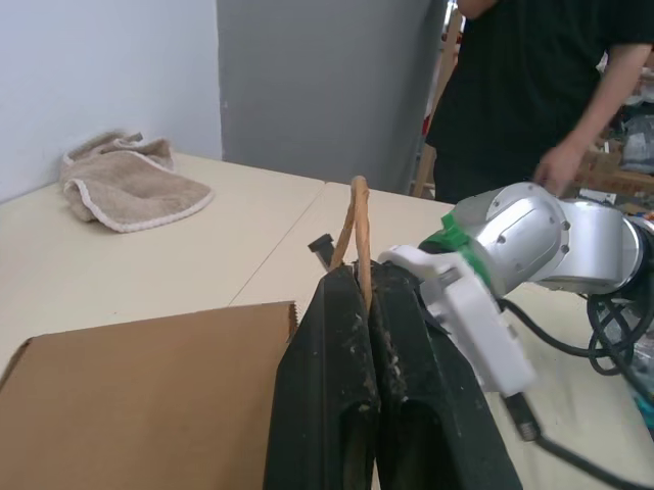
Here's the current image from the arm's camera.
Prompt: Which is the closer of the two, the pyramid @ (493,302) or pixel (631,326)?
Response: I can't find the pyramid in this picture.

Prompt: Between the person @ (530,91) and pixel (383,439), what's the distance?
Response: 97.2 centimetres

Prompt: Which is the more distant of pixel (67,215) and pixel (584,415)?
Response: Pixel (67,215)

